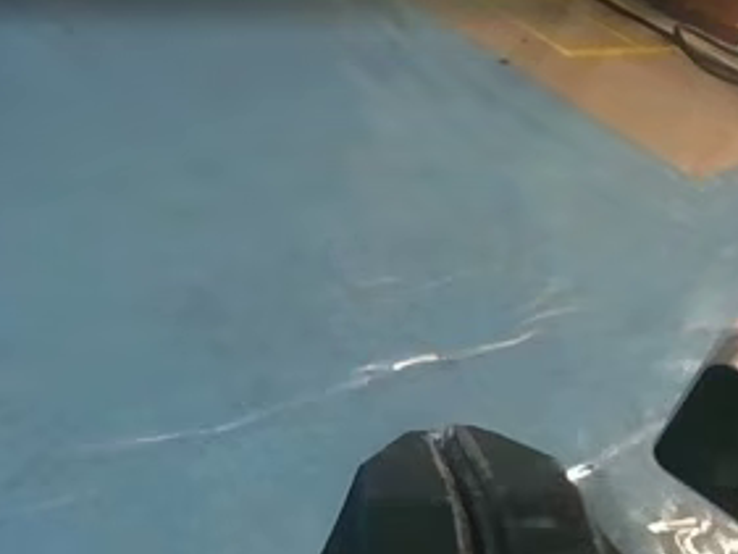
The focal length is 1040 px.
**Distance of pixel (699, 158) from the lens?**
697 millimeters

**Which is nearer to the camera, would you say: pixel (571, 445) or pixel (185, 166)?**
pixel (571, 445)

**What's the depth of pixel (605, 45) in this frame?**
887 millimeters

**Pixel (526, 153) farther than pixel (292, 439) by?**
291 millimeters

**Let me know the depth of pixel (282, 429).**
286 millimeters

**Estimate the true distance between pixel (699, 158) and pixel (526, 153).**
180 millimeters

